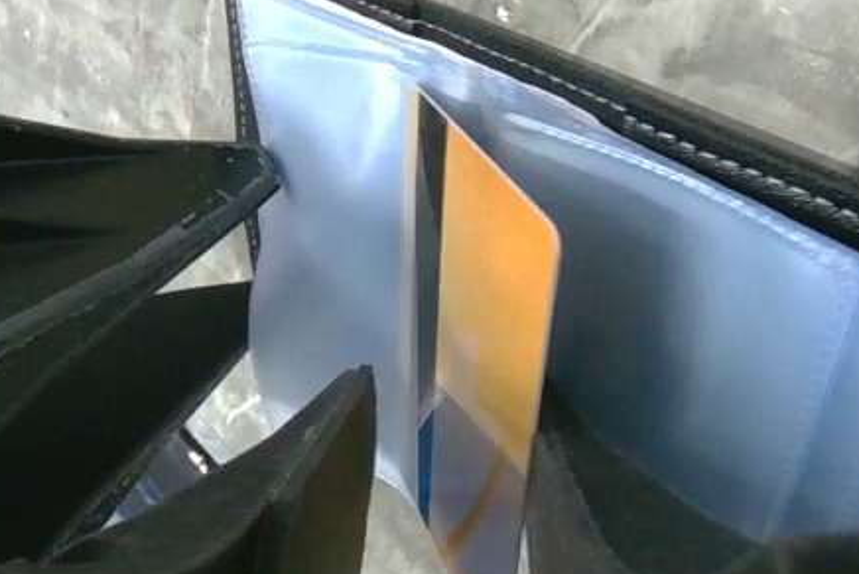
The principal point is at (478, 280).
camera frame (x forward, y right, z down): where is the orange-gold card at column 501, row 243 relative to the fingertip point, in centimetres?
(-3.1, 0.9, -2.4)

